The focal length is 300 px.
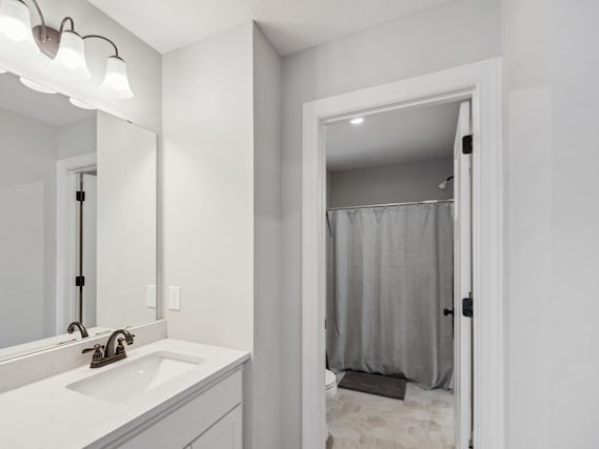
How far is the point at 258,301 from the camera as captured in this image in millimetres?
1396

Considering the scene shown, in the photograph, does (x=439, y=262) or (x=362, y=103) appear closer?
(x=362, y=103)

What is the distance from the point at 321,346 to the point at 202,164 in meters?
1.14

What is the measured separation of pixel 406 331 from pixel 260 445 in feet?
7.01

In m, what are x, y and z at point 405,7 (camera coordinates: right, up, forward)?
(0.48, 0.98, 1.36)

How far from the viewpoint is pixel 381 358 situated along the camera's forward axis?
10.4ft

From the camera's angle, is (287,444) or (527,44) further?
(287,444)

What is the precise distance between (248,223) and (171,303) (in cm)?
64

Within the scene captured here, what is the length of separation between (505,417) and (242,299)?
1150mm

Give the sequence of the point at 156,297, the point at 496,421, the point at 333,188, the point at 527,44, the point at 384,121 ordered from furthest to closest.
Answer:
the point at 333,188
the point at 384,121
the point at 156,297
the point at 496,421
the point at 527,44

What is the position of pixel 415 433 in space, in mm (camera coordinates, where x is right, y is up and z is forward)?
(828, -1509, 2171)

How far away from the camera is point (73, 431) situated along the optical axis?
75cm

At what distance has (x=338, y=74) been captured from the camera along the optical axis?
5.09 feet

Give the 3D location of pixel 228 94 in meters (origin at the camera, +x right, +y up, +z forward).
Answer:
(-0.35, 0.64, 1.44)

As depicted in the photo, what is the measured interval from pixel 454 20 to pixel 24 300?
208 cm

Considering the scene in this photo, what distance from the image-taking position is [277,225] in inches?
62.6

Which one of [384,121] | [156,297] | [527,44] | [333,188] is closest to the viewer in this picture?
[527,44]

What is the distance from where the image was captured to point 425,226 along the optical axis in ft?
10.2

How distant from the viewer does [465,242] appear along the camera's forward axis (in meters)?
1.38

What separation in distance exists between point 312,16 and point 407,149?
88.9 inches

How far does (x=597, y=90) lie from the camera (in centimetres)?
69

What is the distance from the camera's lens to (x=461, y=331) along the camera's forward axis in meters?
1.43
